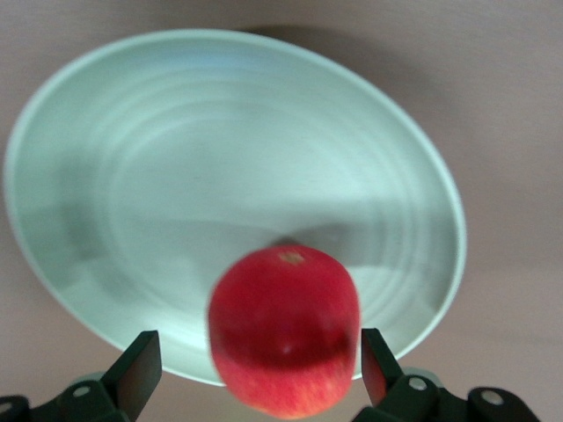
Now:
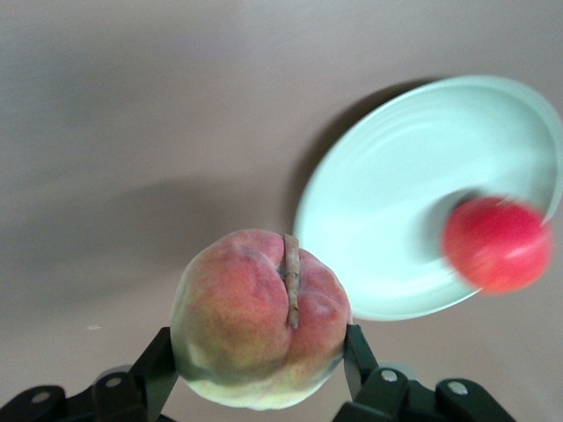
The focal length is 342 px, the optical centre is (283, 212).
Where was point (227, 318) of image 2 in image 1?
out of view
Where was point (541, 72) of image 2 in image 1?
[472, 78]
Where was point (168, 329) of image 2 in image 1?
on the gripper
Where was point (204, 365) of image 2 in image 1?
out of view
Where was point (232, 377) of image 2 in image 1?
out of view
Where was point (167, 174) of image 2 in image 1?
out of view
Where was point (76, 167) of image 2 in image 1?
out of view
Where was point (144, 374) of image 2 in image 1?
on the gripper
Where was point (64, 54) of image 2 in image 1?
out of view
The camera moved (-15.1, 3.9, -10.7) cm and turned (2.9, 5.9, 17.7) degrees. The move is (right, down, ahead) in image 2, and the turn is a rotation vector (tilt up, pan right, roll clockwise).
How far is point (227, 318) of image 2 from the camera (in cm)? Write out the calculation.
In image 1: out of view, so can't triangulate
Estimated depth: about 12.9 cm
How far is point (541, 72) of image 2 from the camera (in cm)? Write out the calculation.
In image 1: (472, 78)
Lens distortion: small
With the camera's turn undone = (472, 78) rotated by (-2.9, -5.9, -17.7) degrees = (382, 60)
Parallax in x = 382 - 541 = -159 px
Pixels from centre = 382 - 283 = 99 px
Depth = (focal length * move right - pixels from centre * move ahead) / parallax = (342 * (-15.1) - 99 * (-10.7)) / (-159) = (-5164.2 - (-1059.3)) / (-159) = -4104.9 / (-159) = 25.8 cm
